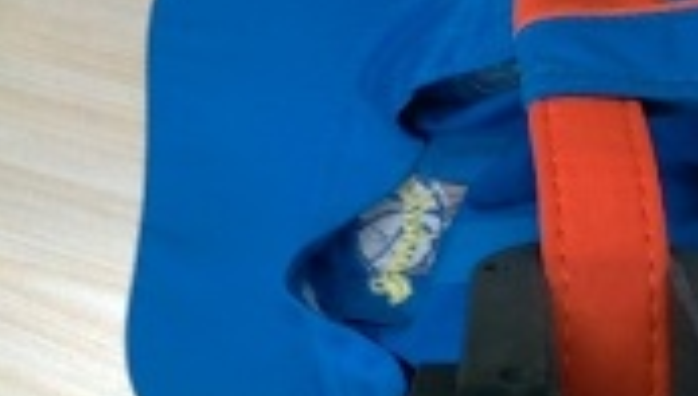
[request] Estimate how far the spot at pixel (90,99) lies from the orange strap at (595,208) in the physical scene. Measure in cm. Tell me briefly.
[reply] It comes to 26.7 centimeters.
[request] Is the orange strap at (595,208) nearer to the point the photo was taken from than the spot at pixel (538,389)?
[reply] no
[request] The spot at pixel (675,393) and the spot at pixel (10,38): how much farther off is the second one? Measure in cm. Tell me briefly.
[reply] Around 26.5 centimeters deeper.
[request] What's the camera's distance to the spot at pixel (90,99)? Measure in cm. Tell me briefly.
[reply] I'd estimate 33.9 centimeters.
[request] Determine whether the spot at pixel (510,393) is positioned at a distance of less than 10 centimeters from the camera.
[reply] yes
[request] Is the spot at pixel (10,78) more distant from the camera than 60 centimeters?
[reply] no
